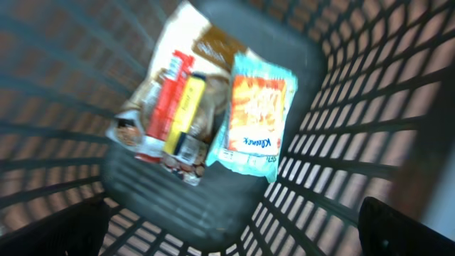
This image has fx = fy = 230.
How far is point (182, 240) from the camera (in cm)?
32.6
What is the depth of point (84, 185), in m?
0.296
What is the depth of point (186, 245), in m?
0.320
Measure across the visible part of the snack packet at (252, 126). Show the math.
Real size ~ 12.2 cm
Opposite edges: (240, 172), (270, 63)
Size in pixels = sqrt((270 - 240)**2 + (172 - 63)**2) = 113 px
